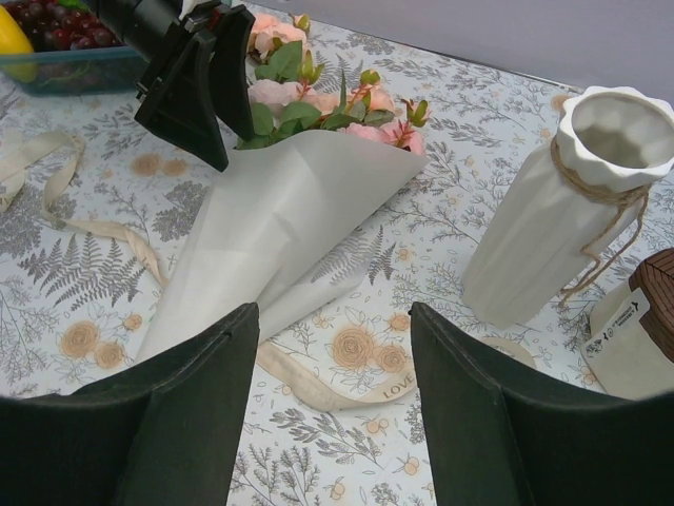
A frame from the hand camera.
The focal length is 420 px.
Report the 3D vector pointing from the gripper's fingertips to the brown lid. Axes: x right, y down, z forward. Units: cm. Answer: [25.6, -0.6, 17.9]
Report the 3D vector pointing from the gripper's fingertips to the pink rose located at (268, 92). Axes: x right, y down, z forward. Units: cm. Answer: [-8.0, -21.4, 33.5]
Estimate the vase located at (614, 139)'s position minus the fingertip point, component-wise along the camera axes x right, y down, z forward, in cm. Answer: [17.9, -9.5, 11.3]
